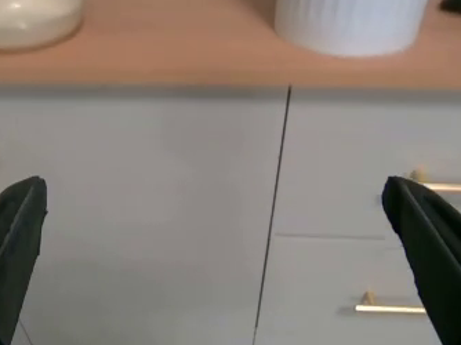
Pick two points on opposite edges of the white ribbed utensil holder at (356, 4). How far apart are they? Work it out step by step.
Actual size ~ 13.1 cm
Edges: (278, 4), (425, 4)
Size in the image = 425 - 278 = 147 px
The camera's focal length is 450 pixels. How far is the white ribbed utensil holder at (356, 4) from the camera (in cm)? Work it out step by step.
Distance from the camera = focal length * actual size / size in the image = 450 * 13.1 / 147 = 40.1 cm
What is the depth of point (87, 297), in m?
0.734
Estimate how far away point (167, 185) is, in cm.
53.1
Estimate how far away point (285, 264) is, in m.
0.629
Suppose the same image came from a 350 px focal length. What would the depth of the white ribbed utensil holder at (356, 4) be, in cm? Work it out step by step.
Distance from the camera = focal length * actual size / size in the image = 350 * 13.1 / 147 = 31.2 cm
